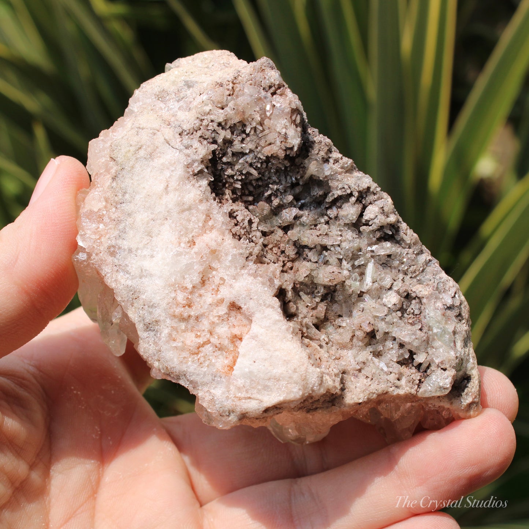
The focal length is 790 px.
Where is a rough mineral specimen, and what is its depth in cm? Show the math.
Location: (264, 263)
Endpoints: (112, 127), (442, 425)
Span in pixels = √((442 - 112)² + (425 - 127)²) = 445 px
Physical span ≈ 10.2 cm
Depth = focal length × physical span / span in pixels = 790 × 10.2 / 445 = 18.1 cm
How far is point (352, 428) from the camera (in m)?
0.222
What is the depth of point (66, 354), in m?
0.217
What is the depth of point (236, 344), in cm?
17.4
